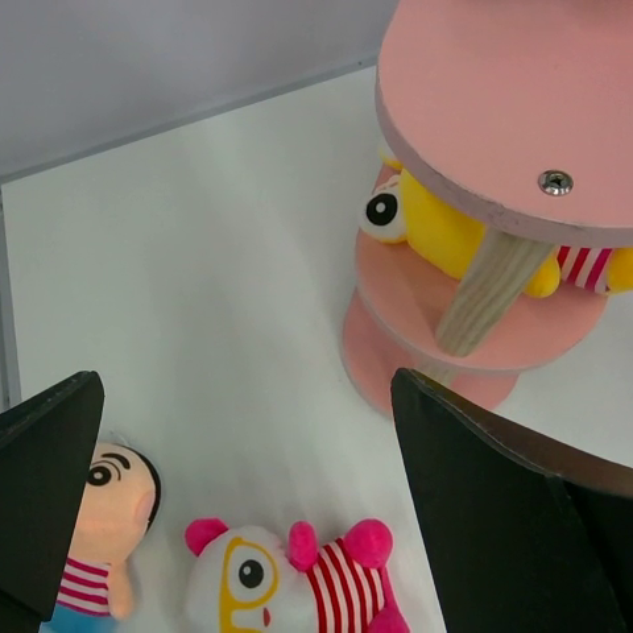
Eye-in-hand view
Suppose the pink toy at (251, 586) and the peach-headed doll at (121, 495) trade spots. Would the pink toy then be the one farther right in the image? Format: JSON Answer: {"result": "no"}
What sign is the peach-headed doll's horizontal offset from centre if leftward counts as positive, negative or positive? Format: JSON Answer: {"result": "positive"}
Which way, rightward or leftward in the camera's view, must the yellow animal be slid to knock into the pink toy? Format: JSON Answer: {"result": "leftward"}
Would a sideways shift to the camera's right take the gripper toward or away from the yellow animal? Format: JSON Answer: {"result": "toward"}
